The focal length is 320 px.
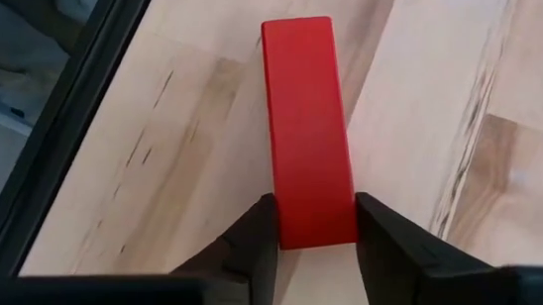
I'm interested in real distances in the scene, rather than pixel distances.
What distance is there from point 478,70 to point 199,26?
0.11m

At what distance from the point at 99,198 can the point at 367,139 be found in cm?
10.2

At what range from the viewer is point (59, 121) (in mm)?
129

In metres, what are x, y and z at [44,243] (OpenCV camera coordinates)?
(-0.086, 0.034, 0.125)

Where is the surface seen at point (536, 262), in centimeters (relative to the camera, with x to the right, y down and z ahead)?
(8.6, 3.6, 9.9)

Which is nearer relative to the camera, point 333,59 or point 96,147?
point 333,59

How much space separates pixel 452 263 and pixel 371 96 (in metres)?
0.07

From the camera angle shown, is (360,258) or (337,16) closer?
(360,258)

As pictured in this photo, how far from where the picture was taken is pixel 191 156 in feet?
0.40

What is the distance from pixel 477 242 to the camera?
0.337ft

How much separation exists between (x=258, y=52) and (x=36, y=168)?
0.317 ft

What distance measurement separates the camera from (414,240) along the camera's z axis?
0.232 feet

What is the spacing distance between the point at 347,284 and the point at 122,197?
0.09m

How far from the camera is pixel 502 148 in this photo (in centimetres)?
10.6

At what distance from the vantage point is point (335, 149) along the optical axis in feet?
0.33

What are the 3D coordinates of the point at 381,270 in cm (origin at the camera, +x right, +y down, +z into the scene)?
(2.6, 2.8, 7.5)

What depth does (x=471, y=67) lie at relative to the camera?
4.40 inches

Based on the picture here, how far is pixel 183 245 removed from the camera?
0.12 meters

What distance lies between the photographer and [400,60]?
0.380ft

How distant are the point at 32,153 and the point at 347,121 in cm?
12.1
